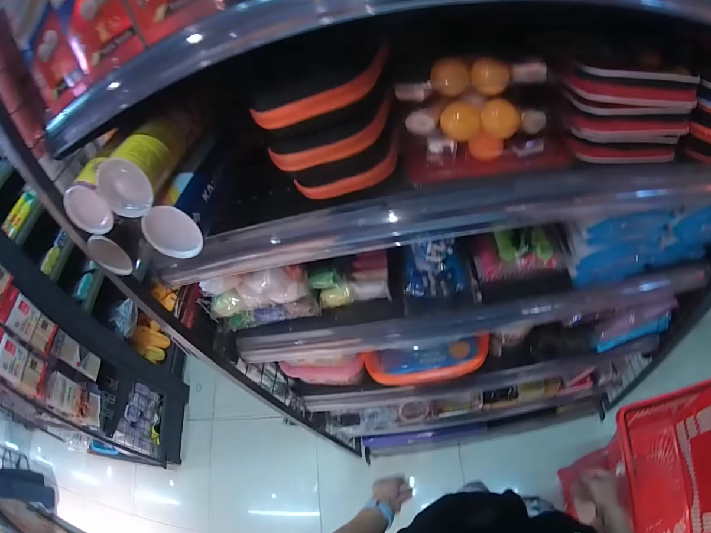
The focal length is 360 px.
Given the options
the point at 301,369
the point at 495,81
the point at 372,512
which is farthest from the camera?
the point at 301,369

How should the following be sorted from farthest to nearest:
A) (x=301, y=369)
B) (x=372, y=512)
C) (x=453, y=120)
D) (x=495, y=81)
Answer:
(x=301, y=369), (x=372, y=512), (x=453, y=120), (x=495, y=81)

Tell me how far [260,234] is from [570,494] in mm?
1273

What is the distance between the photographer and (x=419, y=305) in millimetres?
569

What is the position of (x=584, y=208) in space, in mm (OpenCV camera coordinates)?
(285, -76, 389)

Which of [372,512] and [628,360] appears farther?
[628,360]

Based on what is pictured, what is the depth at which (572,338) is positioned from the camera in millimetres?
642

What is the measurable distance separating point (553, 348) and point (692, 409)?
48.7 cm

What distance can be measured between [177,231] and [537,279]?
0.496 meters

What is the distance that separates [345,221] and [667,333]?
81.5 centimetres

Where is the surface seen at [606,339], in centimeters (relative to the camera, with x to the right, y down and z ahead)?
(54.6, 16.3, 64.7)

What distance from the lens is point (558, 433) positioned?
1.254 meters

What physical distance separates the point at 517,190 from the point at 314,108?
0.240m

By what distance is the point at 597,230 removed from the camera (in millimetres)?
415

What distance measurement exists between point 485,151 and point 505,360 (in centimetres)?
58.4

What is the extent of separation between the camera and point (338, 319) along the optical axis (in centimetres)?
61.2

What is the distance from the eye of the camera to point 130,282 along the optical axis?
1.470 feet

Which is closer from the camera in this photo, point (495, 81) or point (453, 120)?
point (495, 81)

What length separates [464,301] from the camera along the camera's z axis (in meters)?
0.555

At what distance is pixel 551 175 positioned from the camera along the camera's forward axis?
14.33 inches

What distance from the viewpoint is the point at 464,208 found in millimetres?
375

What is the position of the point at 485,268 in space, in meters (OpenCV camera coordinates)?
(0.207, 0.002, 0.559)
